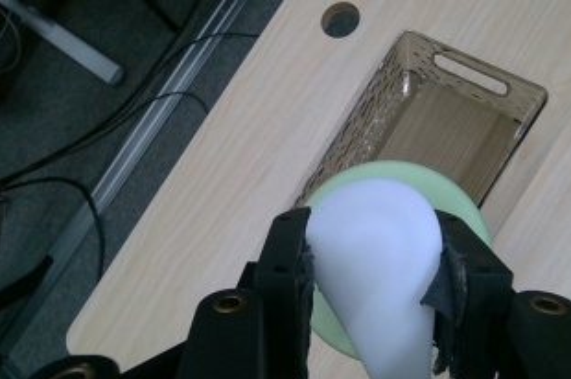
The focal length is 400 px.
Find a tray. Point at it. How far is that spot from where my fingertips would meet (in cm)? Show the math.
Where the fingertips would meet: pixel (366, 243), depth ≈ 11.2 cm
Tray: pixel (444, 113), depth ≈ 45.0 cm
Ahead = object depth − fingertip depth = 45.0 − 11.2 = 33.8 cm
Right of the fingertips ≈ 12.2 cm
Down from the fingertips ≈ -12.8 cm
Distance = √(ahead² + right² + down²) = √(33.8² + 12.2² + (-12.8)²) = 38.1 cm
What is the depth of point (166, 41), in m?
1.279
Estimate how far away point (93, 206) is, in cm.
126.8
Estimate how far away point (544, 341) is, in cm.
6.1
